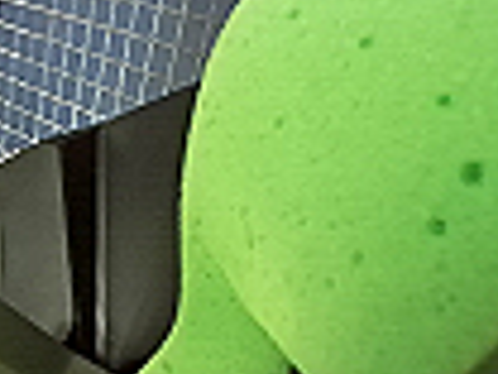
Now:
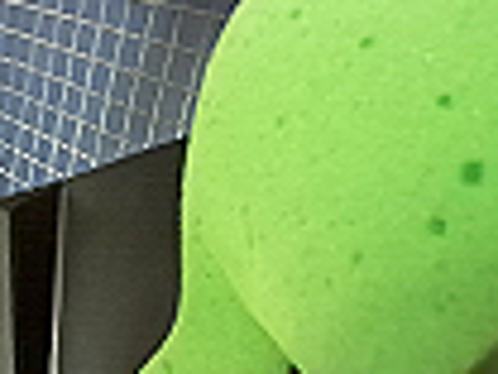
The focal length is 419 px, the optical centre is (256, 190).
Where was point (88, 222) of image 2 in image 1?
[124, 157]
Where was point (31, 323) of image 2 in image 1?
[79, 240]
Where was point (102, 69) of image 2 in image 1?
[119, 38]
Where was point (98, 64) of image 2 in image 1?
[114, 34]
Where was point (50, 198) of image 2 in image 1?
[90, 140]
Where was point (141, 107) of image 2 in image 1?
[156, 72]
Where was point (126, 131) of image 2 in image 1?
[143, 94]
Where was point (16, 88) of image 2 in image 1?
[37, 59]
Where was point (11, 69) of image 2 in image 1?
[31, 41]
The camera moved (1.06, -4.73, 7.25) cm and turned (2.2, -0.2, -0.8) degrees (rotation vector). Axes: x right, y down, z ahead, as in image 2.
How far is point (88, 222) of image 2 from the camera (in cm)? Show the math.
Match in image 1: (124, 157)
Lens distortion: small
Corrected for the turn = (124, 157) rotated by (-2.2, 0.2, 0.8) degrees = (126, 171)
Disparity in y = 171 - 222 = -51 px
Pixels from centre = 171 - 190 = -19 px
Depth = (focal length * move down - pixels from centre * move ahead) / disparity = (419 * (-4.73) - (-19) * 7.25) / (-51) = (-1981.87 - (-137.75)) / (-51) = -1844.12 / (-51) = 36.2 cm
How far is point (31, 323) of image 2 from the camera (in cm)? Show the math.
Match in image 1: (79, 240)
Lens distortion: small
Corrected for the turn = (79, 240) rotated by (-2.2, 0.2, 0.8) degrees = (79, 254)
Disparity in y = 254 - 323 = -69 px
Pixels from centre = 254 - 190 = 64 px
Depth = (focal length * move down - pixels from centre * move ahead) / disparity = (419 * (-4.73) - 64 * 7.25) / (-69) = (-1981.87 - 464) / (-69) = -2445.87 / (-69) = 35.4 cm
